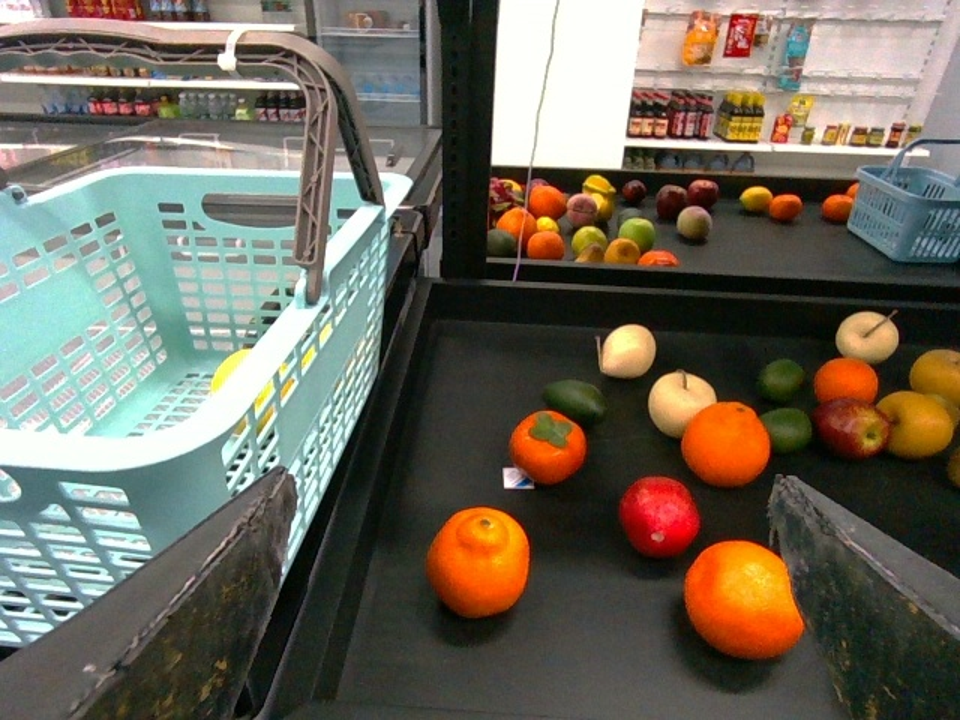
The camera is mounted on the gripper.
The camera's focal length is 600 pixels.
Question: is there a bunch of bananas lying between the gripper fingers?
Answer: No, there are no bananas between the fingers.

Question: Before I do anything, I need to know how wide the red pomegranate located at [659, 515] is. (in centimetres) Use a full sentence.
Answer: Width-wise, the red pomegranate located at [659, 515] comes in at 7.6 cm.

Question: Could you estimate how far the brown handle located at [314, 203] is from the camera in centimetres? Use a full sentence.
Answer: The brown handle located at [314, 203] is at a depth of 29.7 cm.

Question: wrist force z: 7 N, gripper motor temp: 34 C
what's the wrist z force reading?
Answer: The wrist z force reads 7 N.

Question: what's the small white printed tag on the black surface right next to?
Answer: the persimmon with the green leafy top

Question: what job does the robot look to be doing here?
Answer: picking fruit into a basket

